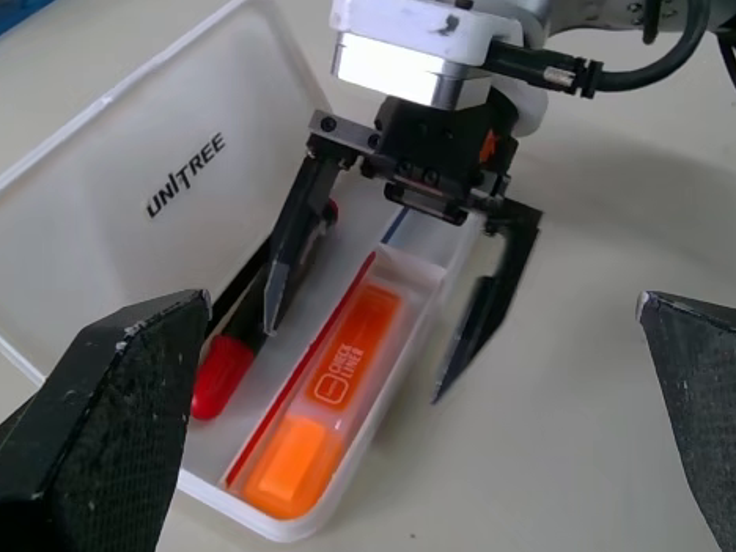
Please report how much more distance separates the camera from the spot at (307, 77) than from the spot at (447, 104).
A) 6 inches
B) 9 inches
A

Please report how much more distance separates the camera from the spot at (184, 198) than from the spot at (722, 412).
A) 7 inches
B) 5 inches
A

Please report how much more distance separates the camera from the spot at (400, 387) than from the spot at (145, 442).
A) 8 inches
B) 14 inches
C) 4 inches
A

